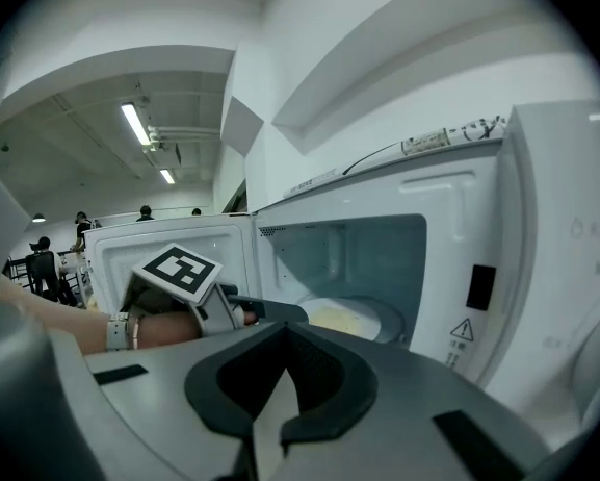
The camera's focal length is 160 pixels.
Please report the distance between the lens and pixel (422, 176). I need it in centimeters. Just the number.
7.2
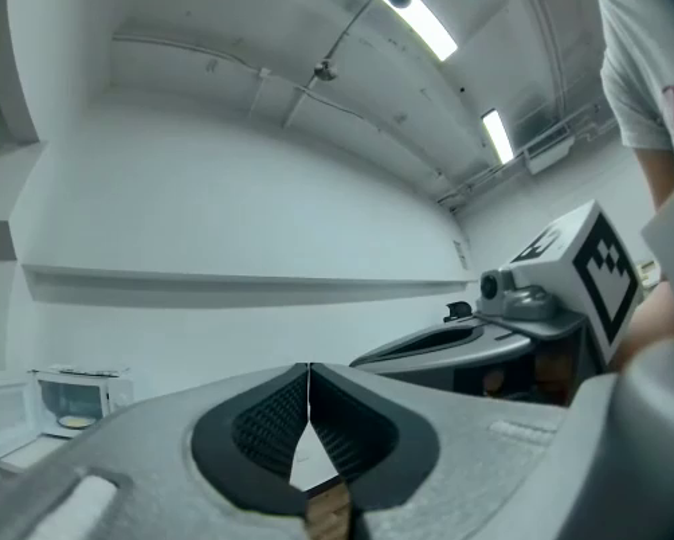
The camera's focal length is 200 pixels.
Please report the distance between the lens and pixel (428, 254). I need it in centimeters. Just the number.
257.5
